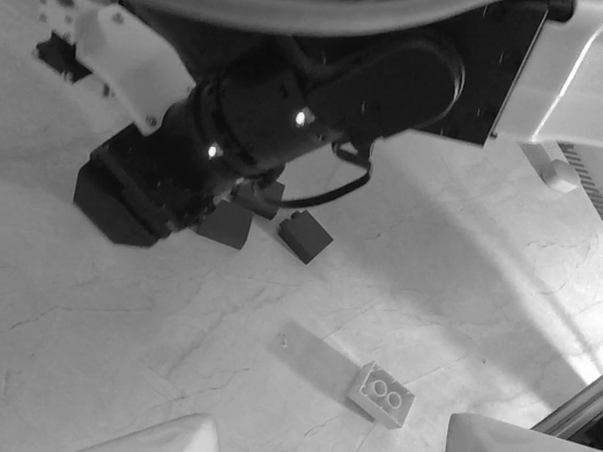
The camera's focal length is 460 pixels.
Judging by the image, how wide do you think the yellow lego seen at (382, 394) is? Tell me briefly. roughly 5.4 cm
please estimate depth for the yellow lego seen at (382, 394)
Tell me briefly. It's about 36.5 cm away.
